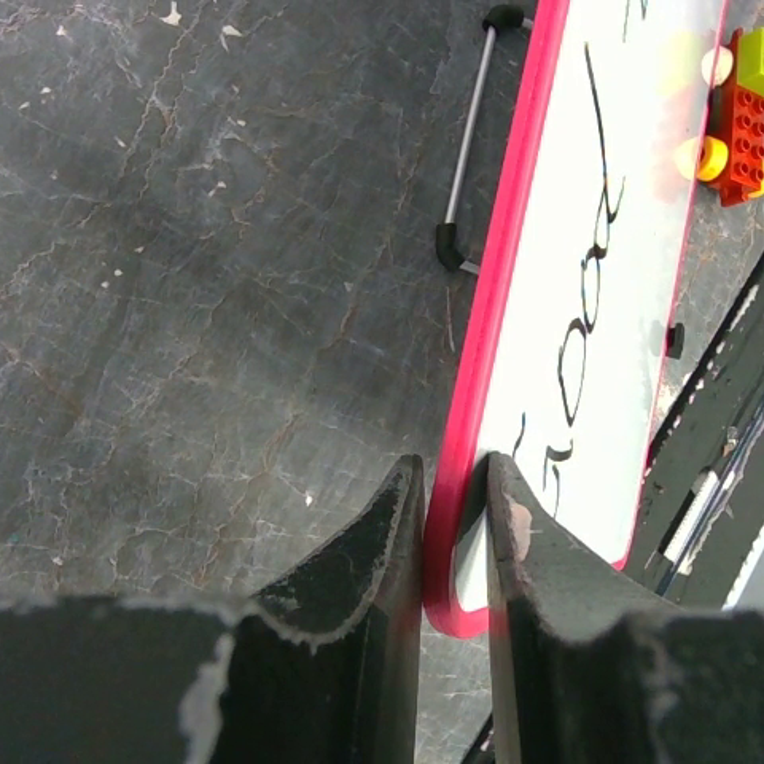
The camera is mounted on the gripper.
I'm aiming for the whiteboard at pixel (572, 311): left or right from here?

right

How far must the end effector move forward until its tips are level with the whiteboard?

5.1 cm

